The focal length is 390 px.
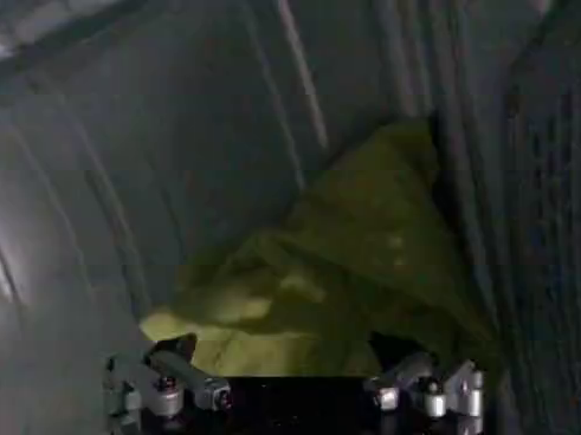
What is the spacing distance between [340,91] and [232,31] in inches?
1.92

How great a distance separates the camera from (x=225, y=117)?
0.162m

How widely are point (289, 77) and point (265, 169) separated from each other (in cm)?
3.9

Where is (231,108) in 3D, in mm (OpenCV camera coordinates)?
(-25, -45, 161)

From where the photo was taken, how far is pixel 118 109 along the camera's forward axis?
16.4cm

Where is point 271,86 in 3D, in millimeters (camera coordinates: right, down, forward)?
(-8, -53, 159)

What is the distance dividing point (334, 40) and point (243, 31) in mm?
36

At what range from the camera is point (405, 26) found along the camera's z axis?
0.481ft

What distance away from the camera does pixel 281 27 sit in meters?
0.151

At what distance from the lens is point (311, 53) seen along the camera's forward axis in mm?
153

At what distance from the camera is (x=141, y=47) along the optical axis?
15.6 cm

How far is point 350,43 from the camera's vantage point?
0.151 metres

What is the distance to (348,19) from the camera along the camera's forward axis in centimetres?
14.8

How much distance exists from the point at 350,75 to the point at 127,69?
0.092m
